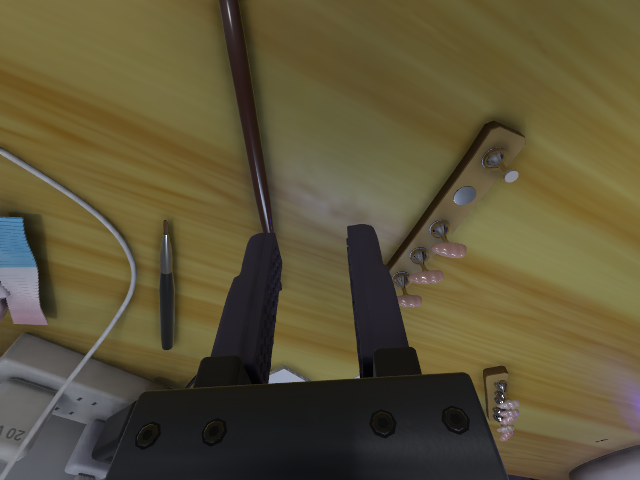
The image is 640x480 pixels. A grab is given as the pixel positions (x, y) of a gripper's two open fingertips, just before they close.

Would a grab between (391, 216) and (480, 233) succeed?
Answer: Yes

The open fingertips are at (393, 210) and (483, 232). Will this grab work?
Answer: Yes

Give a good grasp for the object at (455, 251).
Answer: [[409, 221], [462, 231]]

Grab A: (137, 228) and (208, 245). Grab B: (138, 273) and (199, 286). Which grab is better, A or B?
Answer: B

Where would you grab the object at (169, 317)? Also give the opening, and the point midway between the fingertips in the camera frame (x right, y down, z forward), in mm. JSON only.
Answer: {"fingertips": [[145, 287], [192, 295]], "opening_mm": 32, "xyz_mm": [-107, 36, 233]}

